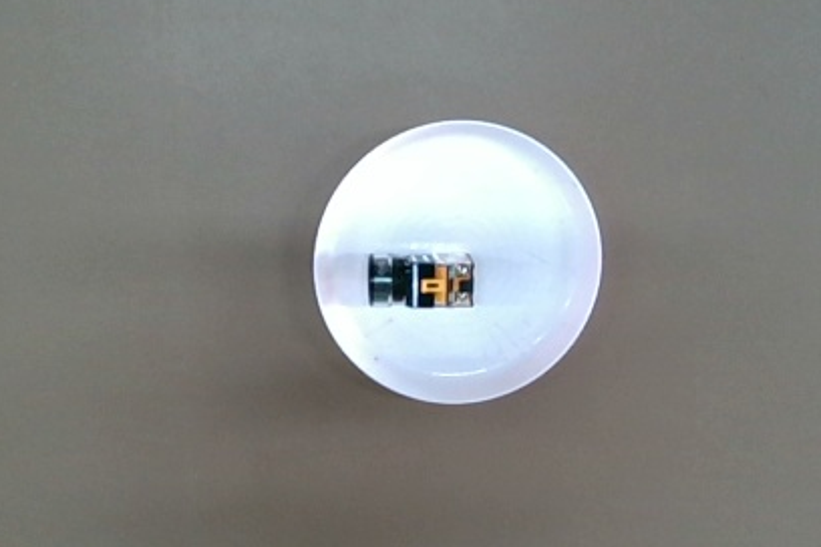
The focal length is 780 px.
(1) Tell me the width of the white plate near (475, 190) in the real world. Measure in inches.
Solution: 7.2 in
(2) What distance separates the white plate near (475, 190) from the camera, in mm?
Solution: 496 mm
